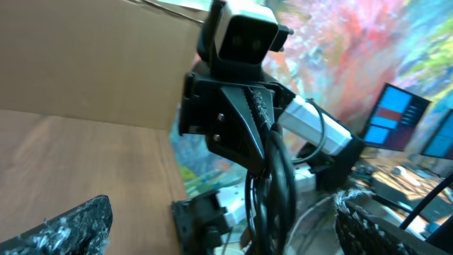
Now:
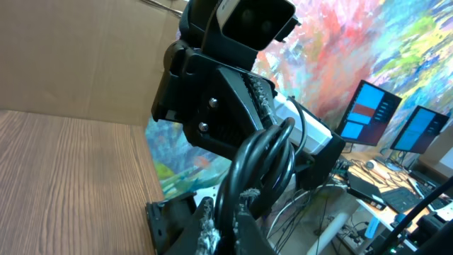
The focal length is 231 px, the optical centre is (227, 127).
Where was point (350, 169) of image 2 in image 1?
[374, 175]
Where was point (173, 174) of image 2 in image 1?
[195, 177]
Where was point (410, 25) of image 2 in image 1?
[439, 26]
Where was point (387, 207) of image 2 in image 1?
[417, 216]
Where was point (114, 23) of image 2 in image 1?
[142, 35]
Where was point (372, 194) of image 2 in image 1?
[399, 201]
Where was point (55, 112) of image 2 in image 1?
[90, 118]
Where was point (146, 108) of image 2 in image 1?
[170, 112]
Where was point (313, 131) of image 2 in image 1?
[332, 132]
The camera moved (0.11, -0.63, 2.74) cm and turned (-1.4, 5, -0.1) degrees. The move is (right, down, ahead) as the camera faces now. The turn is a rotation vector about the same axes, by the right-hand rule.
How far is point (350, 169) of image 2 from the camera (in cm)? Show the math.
Match in image 1: (374, 175)
Lens distortion: small
With the camera's turn undone = (374, 175) rotated by (1.4, -5, 0.1) degrees = (346, 167)
Parallax in x = 346 - 350 = -4 px, too small to triangulate
Estimated depth ≈ 141.7 cm
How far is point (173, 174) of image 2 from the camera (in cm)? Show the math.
Match in image 1: (195, 177)
Lens distortion: small
With the camera's turn undone = (195, 177) rotated by (1.4, -5, 0.1) degrees = (174, 172)
Parallax in y = 172 - 174 = -2 px, too small to triangulate
Estimated depth ≈ 113.6 cm
